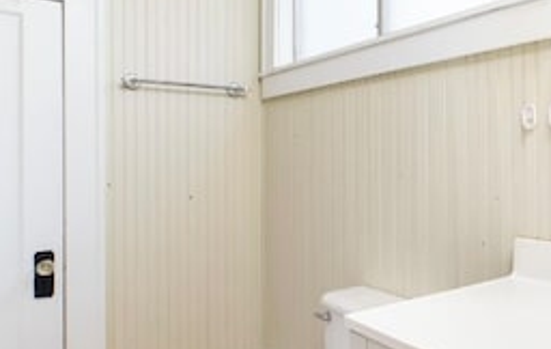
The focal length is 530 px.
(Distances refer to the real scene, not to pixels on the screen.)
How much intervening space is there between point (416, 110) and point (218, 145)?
4.13 ft

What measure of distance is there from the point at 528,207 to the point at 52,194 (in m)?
1.90

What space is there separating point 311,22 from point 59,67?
1.05m

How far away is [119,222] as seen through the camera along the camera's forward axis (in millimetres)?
2589

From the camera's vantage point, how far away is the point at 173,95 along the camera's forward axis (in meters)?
2.68

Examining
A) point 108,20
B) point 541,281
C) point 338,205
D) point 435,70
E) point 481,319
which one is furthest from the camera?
point 108,20

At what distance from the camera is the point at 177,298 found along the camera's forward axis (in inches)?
106

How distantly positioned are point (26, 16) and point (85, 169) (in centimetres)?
63

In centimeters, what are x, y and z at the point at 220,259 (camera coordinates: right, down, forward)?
(-22, 41, 277)

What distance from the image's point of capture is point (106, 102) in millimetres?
2551

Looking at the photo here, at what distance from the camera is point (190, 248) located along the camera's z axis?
107 inches

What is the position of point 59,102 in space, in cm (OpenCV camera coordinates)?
(-80, -29, 249)

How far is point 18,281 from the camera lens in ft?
8.01

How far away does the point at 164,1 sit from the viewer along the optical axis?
2.65 metres

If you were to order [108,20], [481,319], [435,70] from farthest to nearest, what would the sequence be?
1. [108,20]
2. [435,70]
3. [481,319]

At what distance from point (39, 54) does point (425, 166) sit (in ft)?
5.34

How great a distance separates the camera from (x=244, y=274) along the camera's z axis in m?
2.81

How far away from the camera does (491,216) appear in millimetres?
1428

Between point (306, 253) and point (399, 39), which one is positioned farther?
point (306, 253)

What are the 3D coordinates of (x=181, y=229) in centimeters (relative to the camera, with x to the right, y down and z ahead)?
(-38, 25, 270)

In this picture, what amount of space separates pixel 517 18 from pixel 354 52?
2.62ft

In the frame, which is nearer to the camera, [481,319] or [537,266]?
[481,319]

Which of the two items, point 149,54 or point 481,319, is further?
point 149,54
